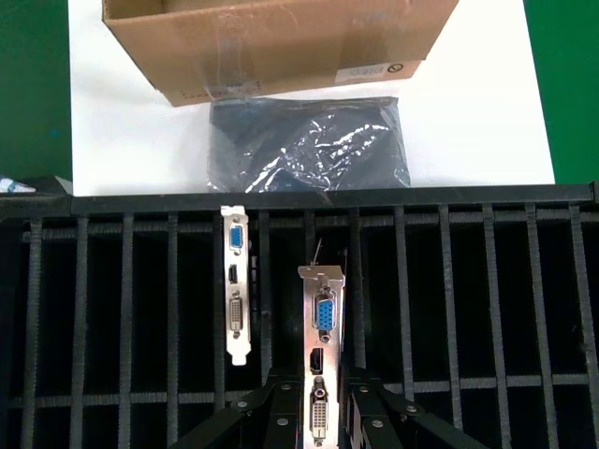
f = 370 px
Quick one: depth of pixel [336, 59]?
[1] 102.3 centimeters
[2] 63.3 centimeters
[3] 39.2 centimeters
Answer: [3] 39.2 centimeters
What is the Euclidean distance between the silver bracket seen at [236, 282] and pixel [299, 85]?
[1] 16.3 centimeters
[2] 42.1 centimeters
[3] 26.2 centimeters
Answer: [3] 26.2 centimeters
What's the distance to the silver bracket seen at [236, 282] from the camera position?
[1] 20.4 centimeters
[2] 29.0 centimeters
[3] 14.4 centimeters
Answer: [2] 29.0 centimeters
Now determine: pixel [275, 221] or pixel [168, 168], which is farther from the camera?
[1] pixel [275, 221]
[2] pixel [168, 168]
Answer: [2] pixel [168, 168]
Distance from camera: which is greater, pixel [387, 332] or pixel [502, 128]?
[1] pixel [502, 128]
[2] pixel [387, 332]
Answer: [1] pixel [502, 128]
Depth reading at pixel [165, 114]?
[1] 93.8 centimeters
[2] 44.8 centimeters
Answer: [2] 44.8 centimeters
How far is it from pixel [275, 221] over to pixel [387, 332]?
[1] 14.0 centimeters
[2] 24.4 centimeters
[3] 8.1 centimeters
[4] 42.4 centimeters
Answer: [1] 14.0 centimeters
